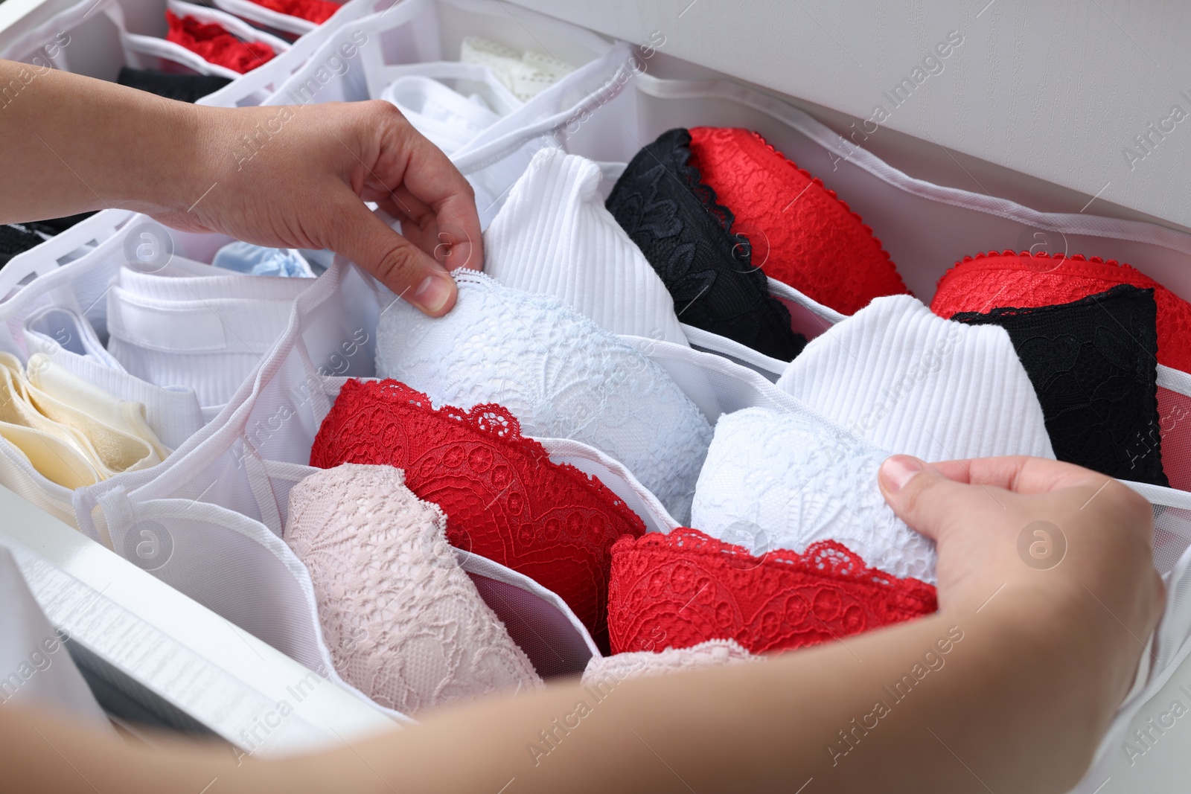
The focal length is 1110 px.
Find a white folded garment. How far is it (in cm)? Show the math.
Position in the image: (921, 383)
Opposite edges: (799, 355), (1040, 414)
Span in pixels = √((1040 − 799)² + (414 − 355)²) = 248 px
Physical span ≈ 10.1 cm
Depth = focal length × physical span ÷ span in pixels = 1110 × 10.1 ÷ 248 = 45.2 cm
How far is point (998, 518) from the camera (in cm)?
37.5
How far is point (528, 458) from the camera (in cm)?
45.2
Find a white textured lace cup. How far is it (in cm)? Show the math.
Position in the image: (551, 380)
Opposite edges: (391, 306), (706, 449)
Span in pixels = √((706 − 391)² + (449 − 306)²) = 346 px
Physical span ≈ 14.9 cm
Depth = focal length × physical span ÷ span in pixels = 1110 × 14.9 ÷ 346 = 47.8 cm
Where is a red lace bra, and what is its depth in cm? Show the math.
Position in the image: (488, 487)
Opposite edges: (339, 397), (610, 563)
Span in pixels = √((610 − 339)² + (563 − 397)²) = 318 px
Physical span ≈ 13.0 cm
Depth = focal length × physical span ÷ span in pixels = 1110 × 13.0 ÷ 318 = 45.4 cm
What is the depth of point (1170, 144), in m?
0.438
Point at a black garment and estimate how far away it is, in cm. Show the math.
Position in the image: (698, 250)
Opposite edges: (634, 157), (781, 359)
Span in pixels = √((781 − 634)² + (359 − 157)²) = 250 px
Physical span ≈ 12.0 cm
Depth = focal length × physical span ÷ span in pixels = 1110 × 12.0 ÷ 250 = 53.3 cm
